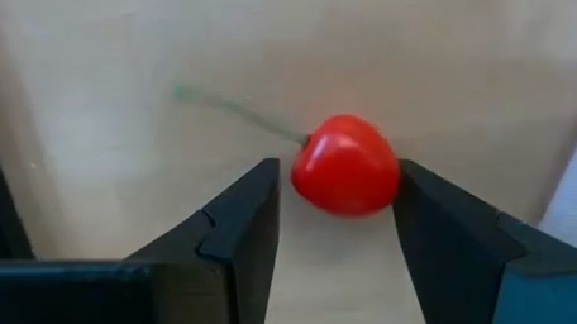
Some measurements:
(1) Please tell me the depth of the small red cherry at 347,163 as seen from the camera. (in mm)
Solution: 97 mm or so.
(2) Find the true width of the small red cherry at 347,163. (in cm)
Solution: 2.5 cm
